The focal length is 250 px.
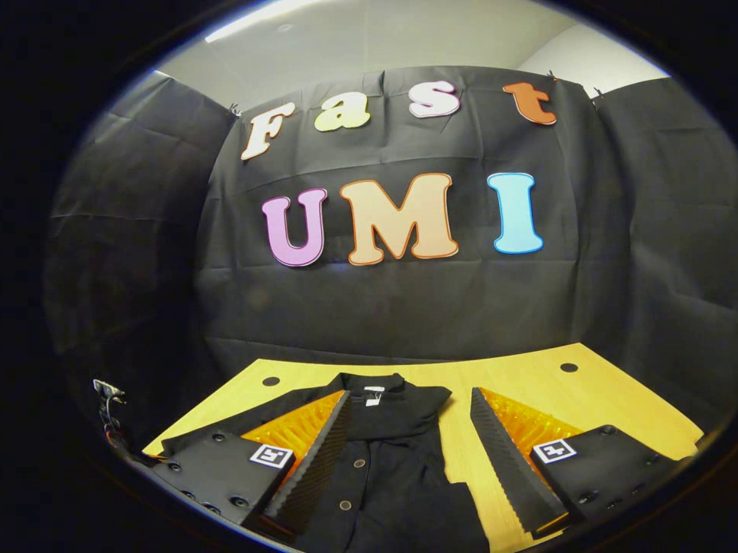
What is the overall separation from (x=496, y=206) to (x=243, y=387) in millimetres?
962

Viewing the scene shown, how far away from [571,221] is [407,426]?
829mm

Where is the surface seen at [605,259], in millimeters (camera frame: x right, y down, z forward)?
(793, -95, 582)

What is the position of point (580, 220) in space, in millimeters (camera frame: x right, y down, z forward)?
(683, -240, 603)

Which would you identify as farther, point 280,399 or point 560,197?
point 560,197

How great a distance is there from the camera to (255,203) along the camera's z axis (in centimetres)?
93.7

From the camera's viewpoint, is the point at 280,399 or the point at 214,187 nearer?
the point at 280,399

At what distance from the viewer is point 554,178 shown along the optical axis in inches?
24.39

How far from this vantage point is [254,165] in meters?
0.938

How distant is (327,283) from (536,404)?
0.748 meters

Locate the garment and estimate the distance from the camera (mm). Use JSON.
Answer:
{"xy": [386, 468], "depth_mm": 293}

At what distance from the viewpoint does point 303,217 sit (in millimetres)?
879

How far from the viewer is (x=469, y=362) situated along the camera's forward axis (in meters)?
0.661

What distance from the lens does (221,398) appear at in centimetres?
49.7

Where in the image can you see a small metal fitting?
(106,391)

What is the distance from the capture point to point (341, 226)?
84.1 cm

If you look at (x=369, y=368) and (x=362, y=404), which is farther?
(x=369, y=368)

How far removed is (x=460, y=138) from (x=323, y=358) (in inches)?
40.11

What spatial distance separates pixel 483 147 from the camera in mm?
686
